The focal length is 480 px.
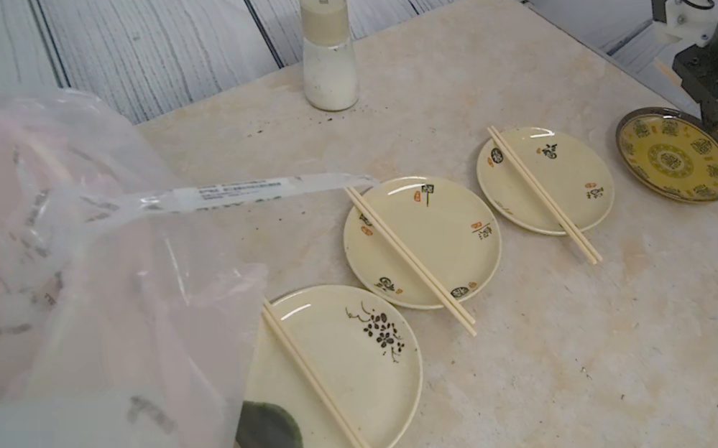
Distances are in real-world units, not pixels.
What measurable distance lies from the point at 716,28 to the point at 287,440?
465 millimetres

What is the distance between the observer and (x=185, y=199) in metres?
0.185

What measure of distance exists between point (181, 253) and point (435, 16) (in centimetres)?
61.9

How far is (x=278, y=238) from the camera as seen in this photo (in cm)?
47.1

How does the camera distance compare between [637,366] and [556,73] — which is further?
[556,73]

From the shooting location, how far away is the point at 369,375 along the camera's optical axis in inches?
14.98

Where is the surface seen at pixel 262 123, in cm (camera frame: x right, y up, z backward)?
(-10.1, 10.3, -56.6)

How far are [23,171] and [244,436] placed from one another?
0.230m

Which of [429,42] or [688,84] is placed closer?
[688,84]

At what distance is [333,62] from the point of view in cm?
54.0

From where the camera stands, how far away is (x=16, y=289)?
0.158 meters

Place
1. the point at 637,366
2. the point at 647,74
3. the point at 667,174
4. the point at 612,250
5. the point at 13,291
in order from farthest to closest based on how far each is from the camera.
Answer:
the point at 647,74
the point at 667,174
the point at 612,250
the point at 637,366
the point at 13,291

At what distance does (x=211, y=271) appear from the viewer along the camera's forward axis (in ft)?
0.701

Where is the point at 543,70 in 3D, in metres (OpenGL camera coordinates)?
(0.257, 0.197, -0.638)

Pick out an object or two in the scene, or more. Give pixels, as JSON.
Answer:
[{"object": "clear printed sleeve", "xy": [245, 191]}]

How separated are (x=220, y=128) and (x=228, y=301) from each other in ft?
1.229

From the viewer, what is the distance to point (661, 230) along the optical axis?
0.468 metres

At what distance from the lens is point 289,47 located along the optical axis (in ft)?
2.099
